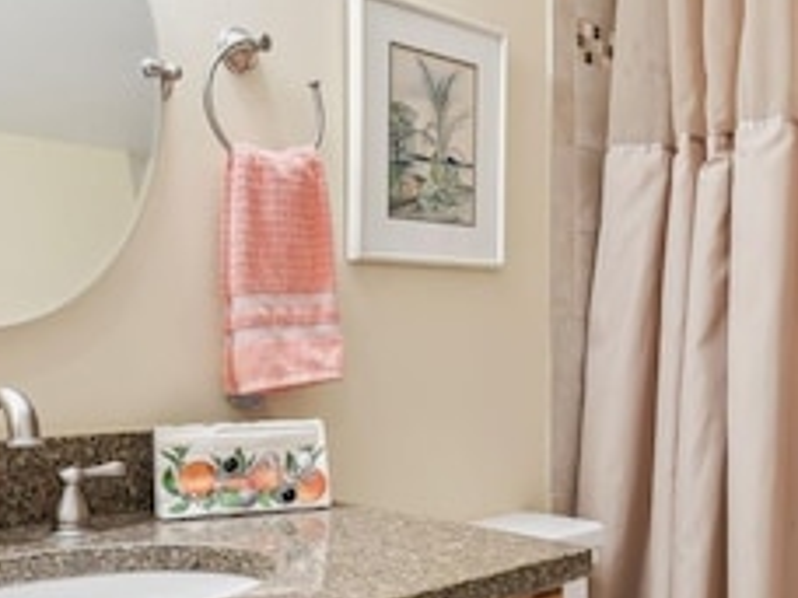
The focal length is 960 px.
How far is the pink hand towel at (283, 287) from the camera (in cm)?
137.5
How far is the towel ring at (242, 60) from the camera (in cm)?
136.7
